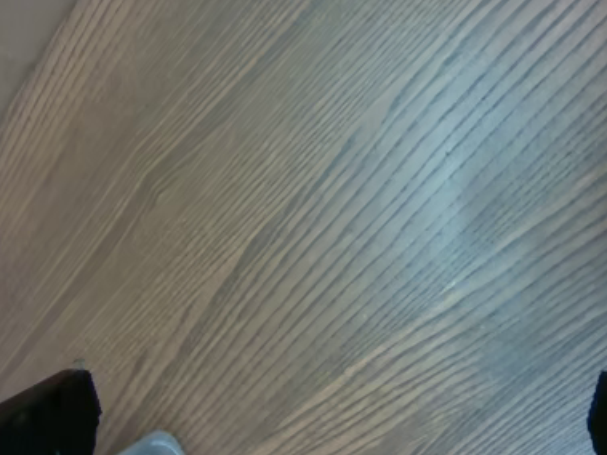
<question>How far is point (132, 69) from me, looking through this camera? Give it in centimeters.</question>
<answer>Approximately 42.7 centimetres.</answer>
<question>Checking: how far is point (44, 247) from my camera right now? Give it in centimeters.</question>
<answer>Approximately 49.6 centimetres.</answer>
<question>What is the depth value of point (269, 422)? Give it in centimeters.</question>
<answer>Approximately 42.0 centimetres.</answer>
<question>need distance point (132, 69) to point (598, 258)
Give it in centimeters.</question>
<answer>Approximately 37.1 centimetres.</answer>
